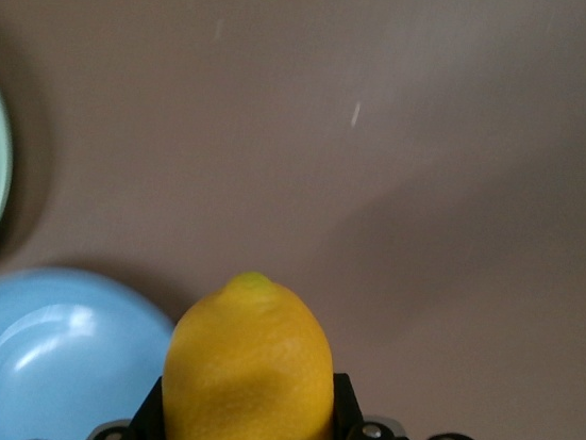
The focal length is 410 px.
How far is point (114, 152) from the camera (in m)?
0.269
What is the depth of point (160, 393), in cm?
14.0
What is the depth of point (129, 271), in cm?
27.8
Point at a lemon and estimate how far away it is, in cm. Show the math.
Location: (248, 389)
Opposite edges: (163, 384), (332, 384)
Apparent span = 332 − 163 = 169 px
Physical span ≈ 5.4 cm
Distance = focal length × physical span / apparent span = 410 × 5.4 / 169 = 13.1 cm
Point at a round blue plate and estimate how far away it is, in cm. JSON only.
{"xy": [51, 353], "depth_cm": 28.1}
